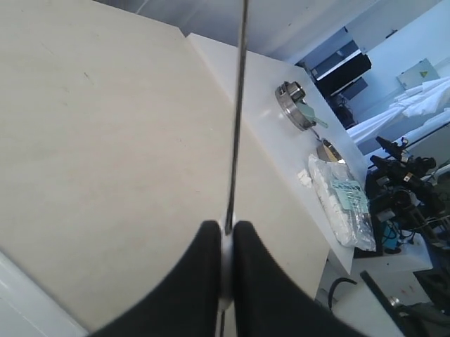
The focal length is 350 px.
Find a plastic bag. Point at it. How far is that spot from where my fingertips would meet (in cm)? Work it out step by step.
Where the fingertips would meet: at (229, 244), depth ~ 12.0 cm
Plastic bag: at (341, 194), depth ~ 99.3 cm
Ahead = object depth - fingertip depth = 99.3 - 12.0 = 87.3 cm
Right of the fingertips ~ 33.2 cm
Down from the fingertips ~ 8.9 cm
Distance = sqrt(ahead**2 + right**2 + down**2) = sqrt(87.3**2 + 33.2**2 + 8.9**2) = 93.8 cm
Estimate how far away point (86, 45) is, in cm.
56.1
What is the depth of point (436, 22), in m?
4.81
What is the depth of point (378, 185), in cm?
183.2
